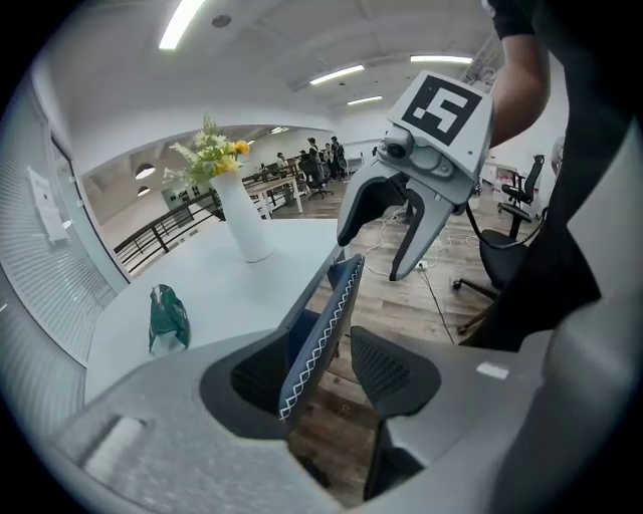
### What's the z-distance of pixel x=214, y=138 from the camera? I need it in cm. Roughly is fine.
23

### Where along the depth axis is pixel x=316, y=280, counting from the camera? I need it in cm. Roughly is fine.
32

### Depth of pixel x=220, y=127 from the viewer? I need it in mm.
2134

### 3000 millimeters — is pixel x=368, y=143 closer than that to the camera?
Nope

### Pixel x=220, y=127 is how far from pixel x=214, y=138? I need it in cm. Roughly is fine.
344

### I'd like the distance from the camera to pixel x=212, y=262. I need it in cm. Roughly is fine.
45

